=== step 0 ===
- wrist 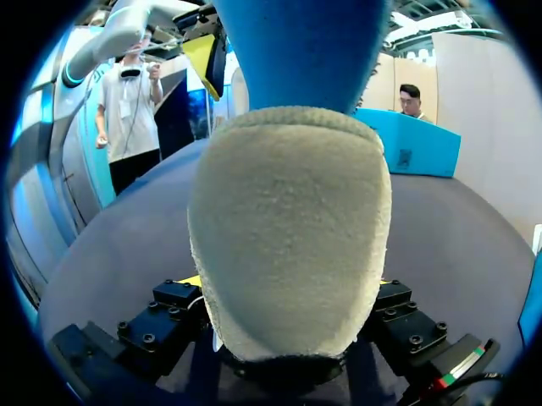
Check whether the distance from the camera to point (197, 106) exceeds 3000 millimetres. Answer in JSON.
{"result": false}
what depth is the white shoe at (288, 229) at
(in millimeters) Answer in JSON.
{"result_mm": 45}
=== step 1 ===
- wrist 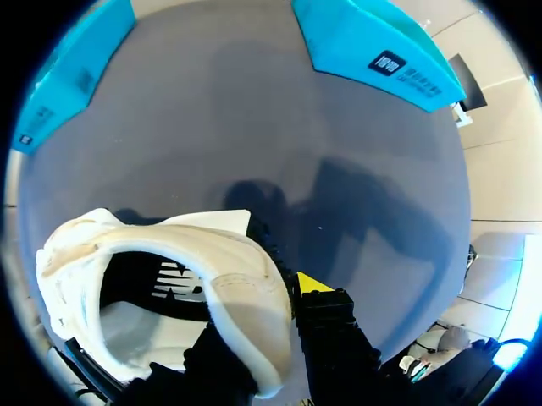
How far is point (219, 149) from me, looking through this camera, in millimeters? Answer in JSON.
{"result_mm": 188}
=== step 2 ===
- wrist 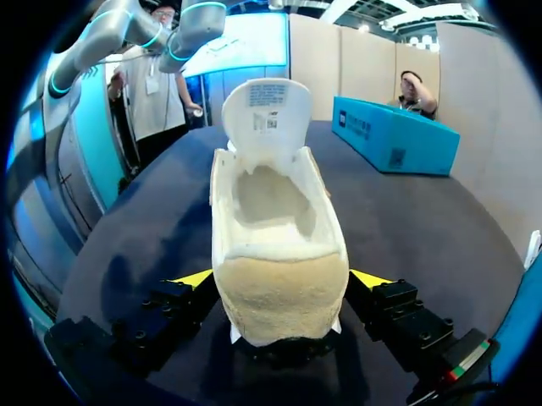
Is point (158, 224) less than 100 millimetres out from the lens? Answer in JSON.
{"result": false}
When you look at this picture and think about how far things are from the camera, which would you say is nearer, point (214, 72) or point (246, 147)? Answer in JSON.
{"result": "point (246, 147)"}
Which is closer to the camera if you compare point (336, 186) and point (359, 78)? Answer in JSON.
{"result": "point (336, 186)"}
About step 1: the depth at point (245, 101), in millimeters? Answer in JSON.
{"result_mm": 195}
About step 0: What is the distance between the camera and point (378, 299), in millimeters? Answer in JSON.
{"result_mm": 62}
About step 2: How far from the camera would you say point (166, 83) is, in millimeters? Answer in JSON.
{"result_mm": 716}
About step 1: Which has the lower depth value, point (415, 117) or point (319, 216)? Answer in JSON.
{"result": "point (319, 216)"}
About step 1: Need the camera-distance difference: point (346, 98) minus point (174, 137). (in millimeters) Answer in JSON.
{"result_mm": 59}
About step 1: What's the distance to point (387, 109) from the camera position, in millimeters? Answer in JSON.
{"result_mm": 258}
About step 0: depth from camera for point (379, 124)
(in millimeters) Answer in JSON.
{"result_mm": 356}
